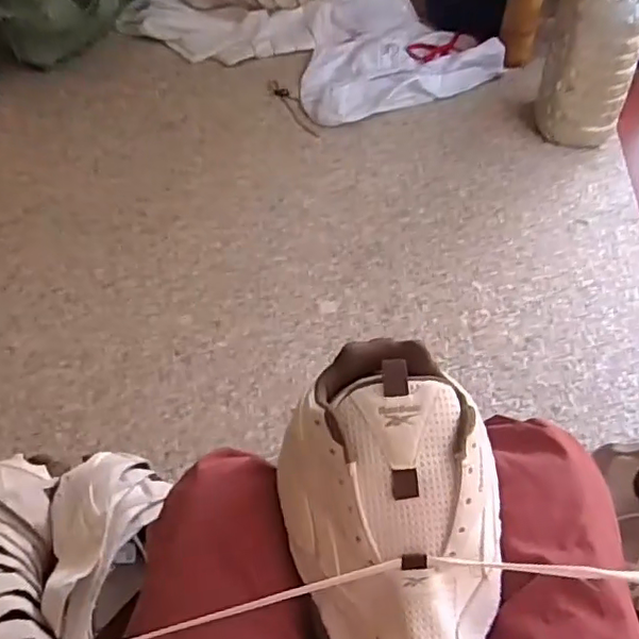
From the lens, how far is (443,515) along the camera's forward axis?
0.355 m

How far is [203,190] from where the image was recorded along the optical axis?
1330 millimetres

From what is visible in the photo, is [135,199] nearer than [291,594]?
No

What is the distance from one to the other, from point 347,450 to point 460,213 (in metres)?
0.995

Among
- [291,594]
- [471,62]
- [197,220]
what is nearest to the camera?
[291,594]

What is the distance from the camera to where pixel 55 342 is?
107.8 centimetres

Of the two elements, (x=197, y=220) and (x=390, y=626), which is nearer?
(x=390, y=626)

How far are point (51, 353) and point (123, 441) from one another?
21.8 cm

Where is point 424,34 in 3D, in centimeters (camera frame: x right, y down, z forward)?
(28.8, -75.9, 169.9)

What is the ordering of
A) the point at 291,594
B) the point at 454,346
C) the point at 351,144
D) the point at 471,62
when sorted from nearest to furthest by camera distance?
the point at 291,594, the point at 454,346, the point at 351,144, the point at 471,62

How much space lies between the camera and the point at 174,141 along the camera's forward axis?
1.433 meters

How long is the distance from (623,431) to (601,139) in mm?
762

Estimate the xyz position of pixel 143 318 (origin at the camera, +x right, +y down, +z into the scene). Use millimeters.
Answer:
(-304, 2, 1101)

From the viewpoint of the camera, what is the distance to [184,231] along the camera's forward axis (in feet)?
4.104

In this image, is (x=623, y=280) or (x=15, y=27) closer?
(x=623, y=280)

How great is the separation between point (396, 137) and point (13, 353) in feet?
2.992

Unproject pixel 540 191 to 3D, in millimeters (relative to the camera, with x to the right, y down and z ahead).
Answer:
(480, -273, 1314)

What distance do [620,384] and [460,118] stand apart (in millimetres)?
797

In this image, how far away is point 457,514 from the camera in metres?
0.356

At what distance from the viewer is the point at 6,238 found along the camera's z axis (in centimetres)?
125.3

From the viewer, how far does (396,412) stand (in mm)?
366

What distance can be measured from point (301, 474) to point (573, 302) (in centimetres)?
88.5

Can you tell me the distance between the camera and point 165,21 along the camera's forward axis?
1.679 meters
